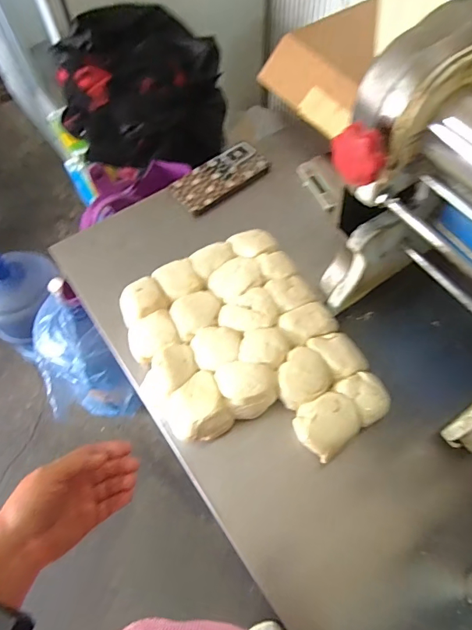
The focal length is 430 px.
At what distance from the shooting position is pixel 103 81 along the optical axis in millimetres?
931

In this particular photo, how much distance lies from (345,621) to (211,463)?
23.1cm

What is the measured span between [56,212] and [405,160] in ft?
6.00

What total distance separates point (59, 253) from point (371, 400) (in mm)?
515

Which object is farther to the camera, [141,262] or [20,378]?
[20,378]

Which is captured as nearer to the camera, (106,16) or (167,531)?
(106,16)

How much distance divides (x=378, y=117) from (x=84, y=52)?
863 millimetres

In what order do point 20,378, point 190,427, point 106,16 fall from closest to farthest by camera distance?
1. point 190,427
2. point 106,16
3. point 20,378

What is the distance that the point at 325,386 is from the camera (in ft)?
1.72

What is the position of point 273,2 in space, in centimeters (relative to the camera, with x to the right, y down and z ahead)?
(9.9, -81.6, 119.5)

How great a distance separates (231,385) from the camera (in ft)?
1.71

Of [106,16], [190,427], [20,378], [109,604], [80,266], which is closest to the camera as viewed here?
[190,427]

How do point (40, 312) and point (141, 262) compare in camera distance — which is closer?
point (141, 262)

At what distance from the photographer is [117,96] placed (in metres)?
0.93

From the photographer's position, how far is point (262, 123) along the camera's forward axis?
1.12m

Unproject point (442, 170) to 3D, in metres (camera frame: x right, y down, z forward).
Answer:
(0.171, -0.118, 0.364)

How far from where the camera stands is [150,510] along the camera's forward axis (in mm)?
1232

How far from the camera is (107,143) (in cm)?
96.2

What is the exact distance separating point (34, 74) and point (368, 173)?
165.2 centimetres

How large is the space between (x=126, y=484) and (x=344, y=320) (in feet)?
1.20

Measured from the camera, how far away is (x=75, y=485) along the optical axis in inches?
15.71

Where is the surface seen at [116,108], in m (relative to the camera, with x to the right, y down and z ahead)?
(-0.246, -0.422, 0.928)

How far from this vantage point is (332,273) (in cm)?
57.4
